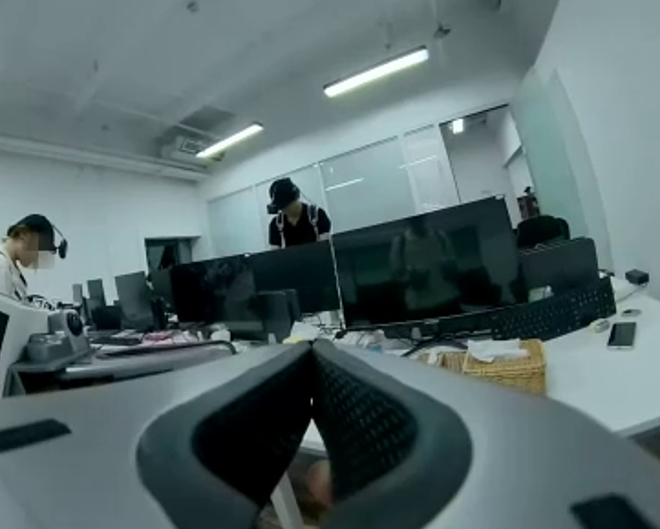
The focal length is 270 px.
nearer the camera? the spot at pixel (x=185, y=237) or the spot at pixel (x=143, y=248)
the spot at pixel (x=143, y=248)

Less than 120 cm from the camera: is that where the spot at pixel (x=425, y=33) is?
no

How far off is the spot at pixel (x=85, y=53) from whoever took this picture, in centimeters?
162 cm

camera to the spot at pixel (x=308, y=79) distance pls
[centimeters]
336 cm

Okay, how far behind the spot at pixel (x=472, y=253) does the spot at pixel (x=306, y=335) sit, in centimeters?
37 cm

